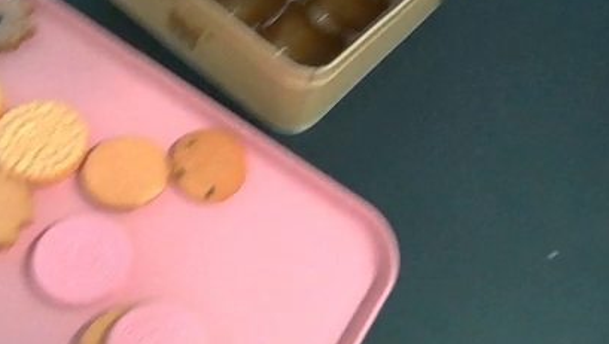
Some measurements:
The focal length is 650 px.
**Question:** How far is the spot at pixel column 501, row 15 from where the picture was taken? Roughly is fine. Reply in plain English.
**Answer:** It's about 18 inches away.

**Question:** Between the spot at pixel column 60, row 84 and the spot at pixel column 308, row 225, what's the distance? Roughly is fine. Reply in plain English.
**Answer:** Around 6 inches, point to point.

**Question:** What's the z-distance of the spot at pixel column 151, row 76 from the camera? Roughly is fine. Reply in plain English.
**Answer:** The depth is 14 inches.

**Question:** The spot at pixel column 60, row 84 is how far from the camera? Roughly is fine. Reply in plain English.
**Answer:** Depth: 14 inches.

